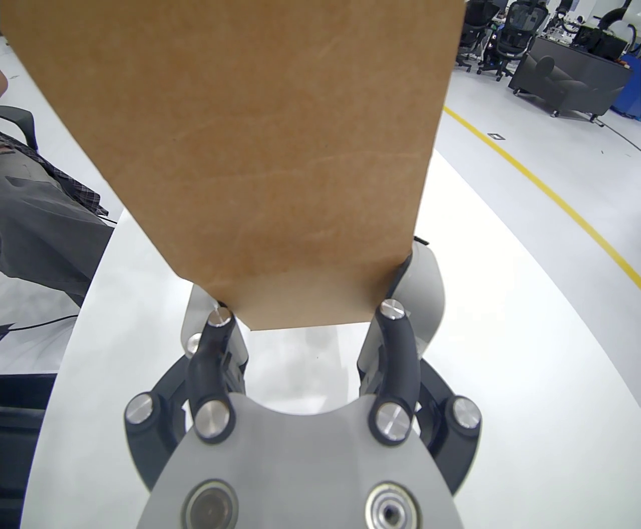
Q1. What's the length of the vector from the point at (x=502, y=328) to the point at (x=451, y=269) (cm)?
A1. 9.0

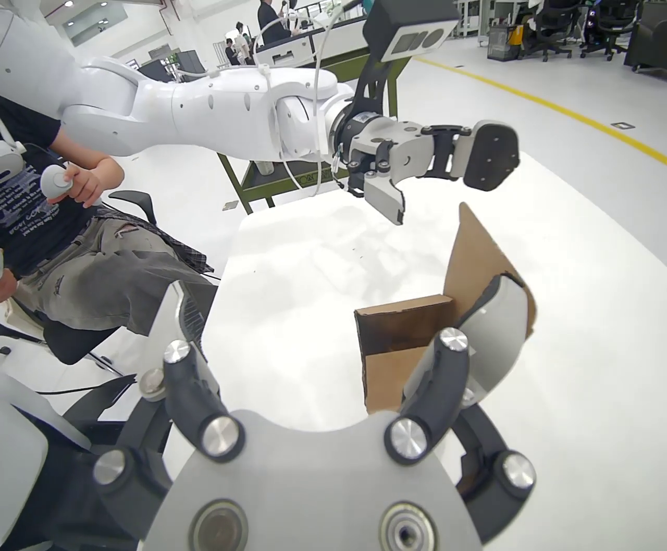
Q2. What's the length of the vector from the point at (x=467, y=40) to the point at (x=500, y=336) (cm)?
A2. 654.6

